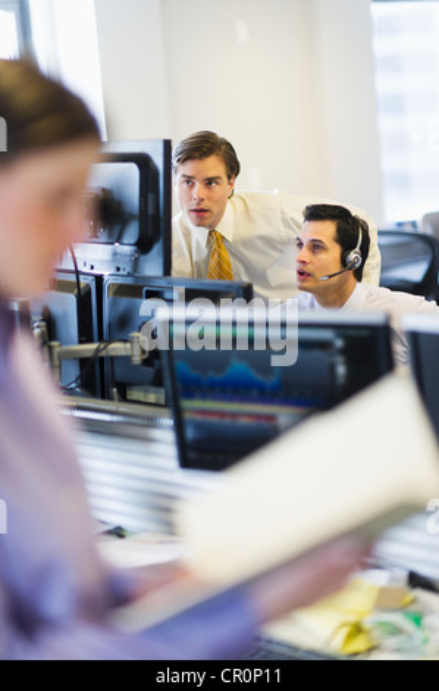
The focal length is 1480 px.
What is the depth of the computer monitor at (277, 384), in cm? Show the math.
Endpoints: (168, 403), (394, 366)
Actual span ≈ 33.1 cm
Apparent span = √((394 - 168)² + (403 - 366)²) = 229 px
Distance = focal length · actual span / apparent span = 1480 · 33.1 / 229 = 213.9 cm
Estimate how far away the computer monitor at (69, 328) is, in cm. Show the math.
Endpoints: (69, 272), (69, 392)
Actual span ≈ 23.0 cm
Apparent span = 392 - 272 = 120 px
Distance = focal length · actual span / apparent span = 1480 · 23.0 / 120 = 283.7 cm
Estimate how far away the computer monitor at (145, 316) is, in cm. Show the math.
Endpoints: (103, 299), (252, 299)
Actual span ≈ 27.4 cm
Apparent span = 252 - 103 = 149 px
Distance = focal length · actual span / apparent span = 1480 · 27.4 / 149 = 272.2 cm
